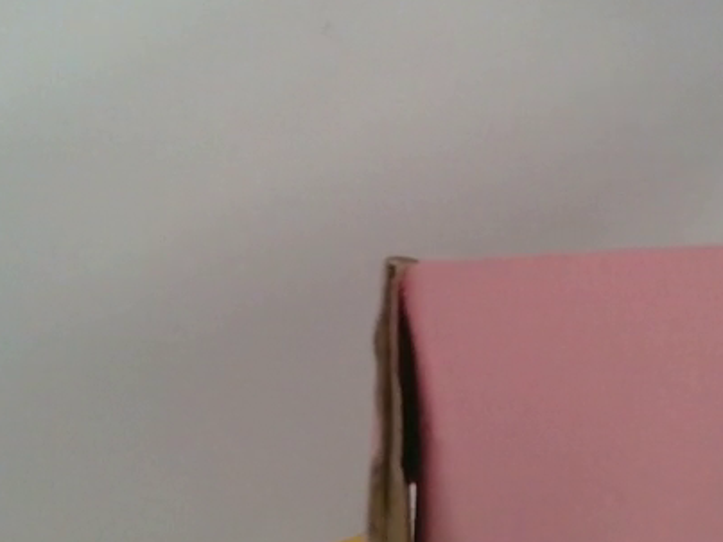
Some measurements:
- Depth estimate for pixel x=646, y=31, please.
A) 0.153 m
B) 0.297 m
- B
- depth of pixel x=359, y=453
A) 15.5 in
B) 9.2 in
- B
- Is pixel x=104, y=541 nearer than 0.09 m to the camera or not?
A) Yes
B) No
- B
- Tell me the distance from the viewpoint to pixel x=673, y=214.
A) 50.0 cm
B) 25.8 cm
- B
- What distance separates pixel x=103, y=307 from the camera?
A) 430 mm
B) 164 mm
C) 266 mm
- C
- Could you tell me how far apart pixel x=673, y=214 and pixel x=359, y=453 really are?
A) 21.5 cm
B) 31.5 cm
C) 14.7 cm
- C
